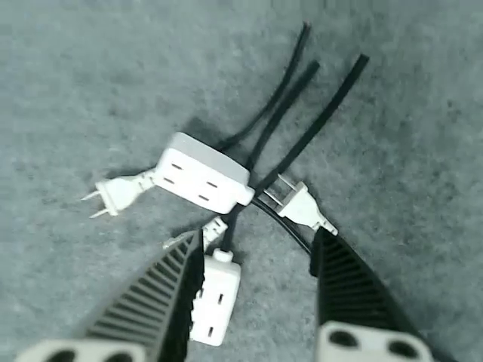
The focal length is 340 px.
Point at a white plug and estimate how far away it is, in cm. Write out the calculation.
Position in the image: (213, 305)
Opposite edges: (203, 342), (227, 252)
Apparent span = √((227 − 203)² + (342 − 252)²) = 93 px
Real span ≈ 5.6 cm
Depth = focal length × real span ÷ apparent span = 340 × 5.6 ÷ 93 = 20.5 cm
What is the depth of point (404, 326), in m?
0.080
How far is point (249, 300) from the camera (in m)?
0.229
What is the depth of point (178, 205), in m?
0.226
